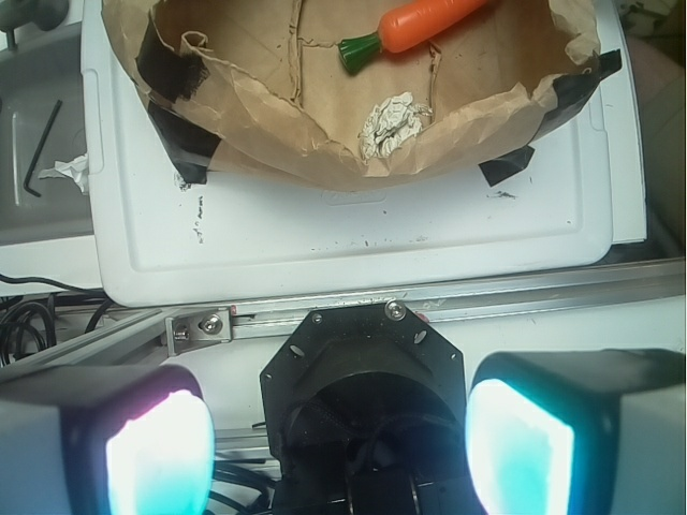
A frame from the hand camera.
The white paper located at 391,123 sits 269 mm from the camera.
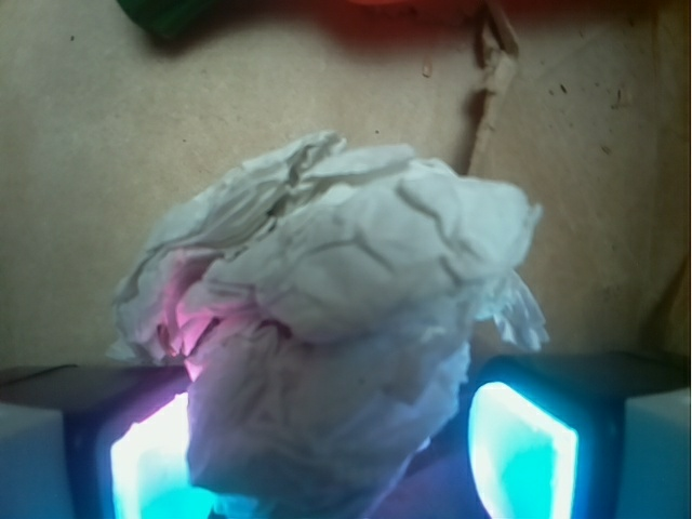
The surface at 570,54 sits 90 mm from the camera.
